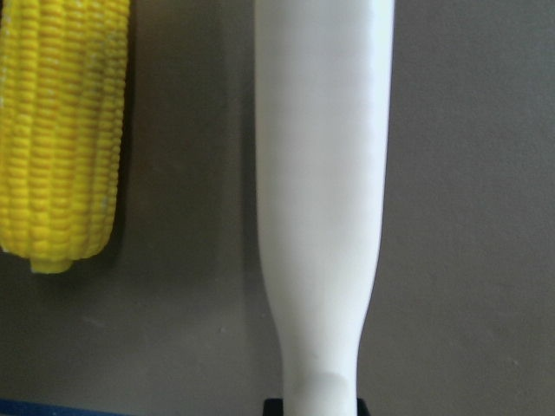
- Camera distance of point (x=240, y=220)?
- 20.0 cm.
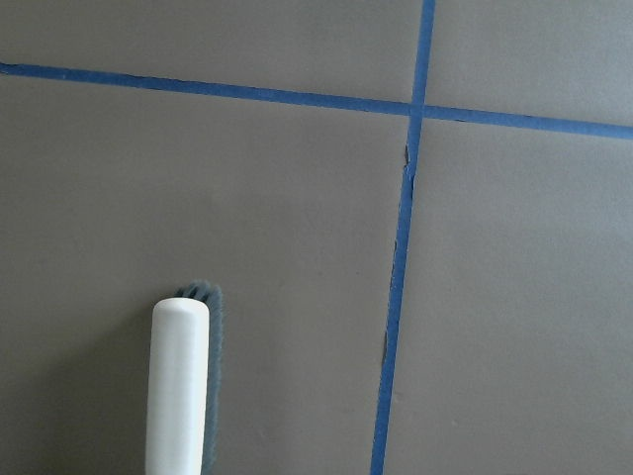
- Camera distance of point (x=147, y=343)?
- 37.1 cm.
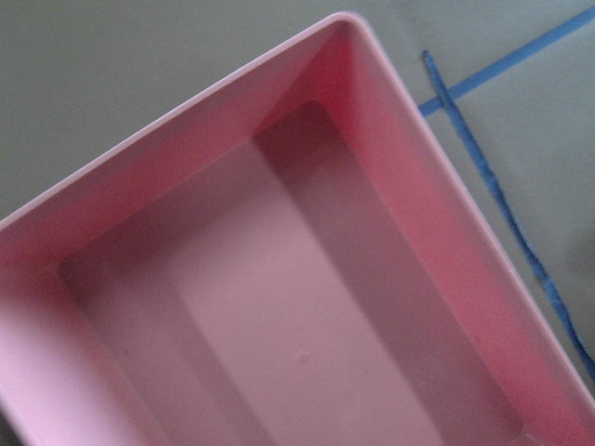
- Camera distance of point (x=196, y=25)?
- 31.7 cm.
